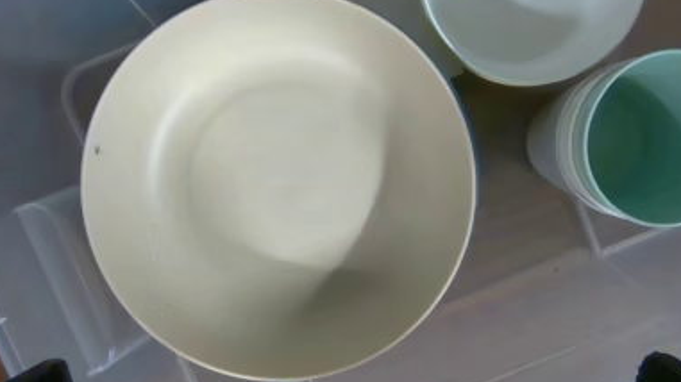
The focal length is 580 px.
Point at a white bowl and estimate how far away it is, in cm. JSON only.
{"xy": [279, 166], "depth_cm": 34.9}
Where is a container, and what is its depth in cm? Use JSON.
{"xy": [585, 290], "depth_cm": 38.5}
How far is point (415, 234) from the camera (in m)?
0.332
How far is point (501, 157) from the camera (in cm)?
37.8
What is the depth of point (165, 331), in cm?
30.8
